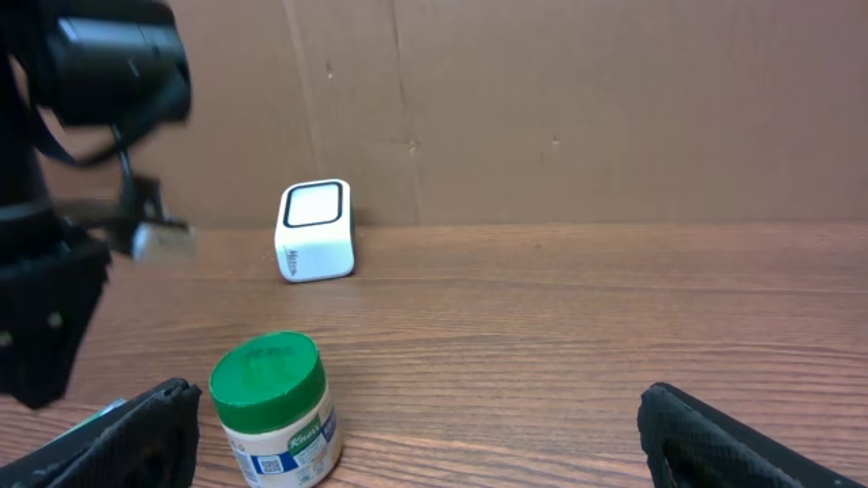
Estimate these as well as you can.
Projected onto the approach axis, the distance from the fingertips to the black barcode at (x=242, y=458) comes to 10.9 centimeters.
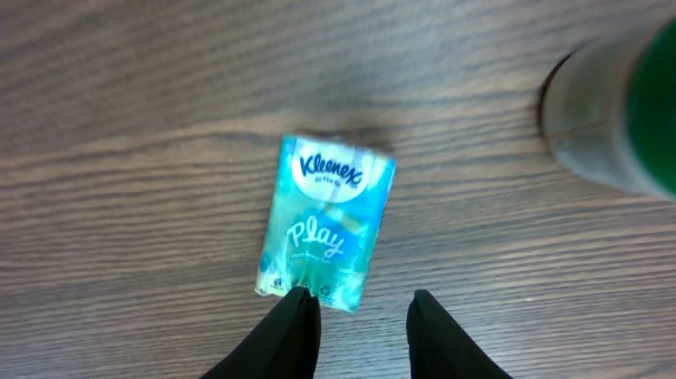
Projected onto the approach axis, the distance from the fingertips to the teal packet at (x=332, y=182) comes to 7.1 centimeters.
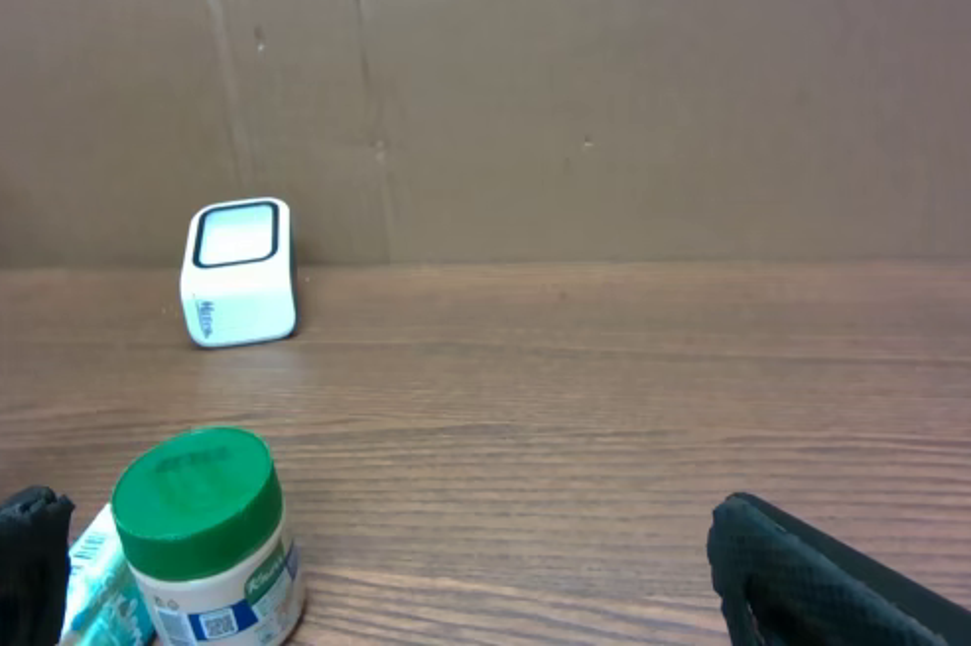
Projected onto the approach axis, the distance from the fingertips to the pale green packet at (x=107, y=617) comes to 10.9 centimeters.
